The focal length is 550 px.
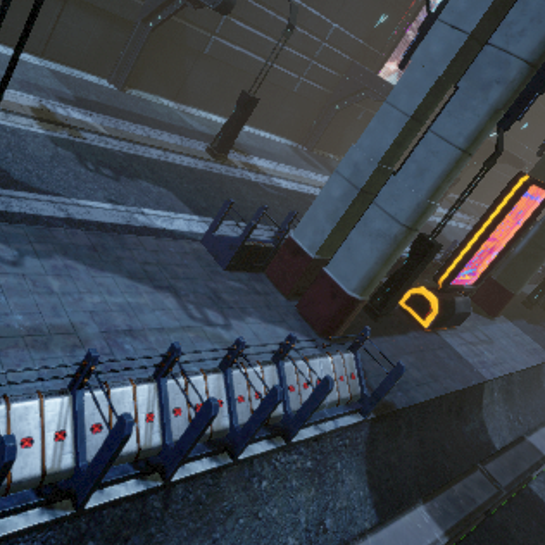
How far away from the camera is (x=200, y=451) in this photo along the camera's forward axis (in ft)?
24.5

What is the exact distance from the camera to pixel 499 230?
66.9 feet

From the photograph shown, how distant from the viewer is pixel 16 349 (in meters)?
7.09

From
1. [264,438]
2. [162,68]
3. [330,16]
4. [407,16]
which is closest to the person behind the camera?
[264,438]

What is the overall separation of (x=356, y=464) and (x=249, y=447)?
121 inches

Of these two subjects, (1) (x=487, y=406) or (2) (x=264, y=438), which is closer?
(2) (x=264, y=438)

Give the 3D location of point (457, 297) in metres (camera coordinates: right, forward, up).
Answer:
(5.23, 16.90, -0.56)

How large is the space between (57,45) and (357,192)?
473 inches

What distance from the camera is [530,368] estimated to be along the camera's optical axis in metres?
19.0

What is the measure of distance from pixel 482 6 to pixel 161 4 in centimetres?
1110

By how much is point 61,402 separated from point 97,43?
15.6m

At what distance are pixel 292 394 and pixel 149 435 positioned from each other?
9.44ft

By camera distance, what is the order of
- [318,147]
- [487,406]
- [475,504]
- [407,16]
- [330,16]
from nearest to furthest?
[475,504]
[487,406]
[330,16]
[407,16]
[318,147]

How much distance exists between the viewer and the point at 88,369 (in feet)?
19.5

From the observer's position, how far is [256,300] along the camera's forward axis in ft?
39.1

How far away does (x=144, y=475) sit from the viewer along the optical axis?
677 centimetres

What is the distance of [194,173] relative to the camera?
52.6 feet

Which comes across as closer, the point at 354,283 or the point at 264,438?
the point at 264,438

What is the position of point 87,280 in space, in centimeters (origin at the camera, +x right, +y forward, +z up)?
(-311, 906, -10)

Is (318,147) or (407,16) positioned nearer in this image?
(407,16)

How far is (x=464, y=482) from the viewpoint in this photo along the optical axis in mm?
11760

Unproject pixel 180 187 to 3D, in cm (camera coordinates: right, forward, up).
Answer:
(-252, 1457, 235)

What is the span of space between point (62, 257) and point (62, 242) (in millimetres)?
474
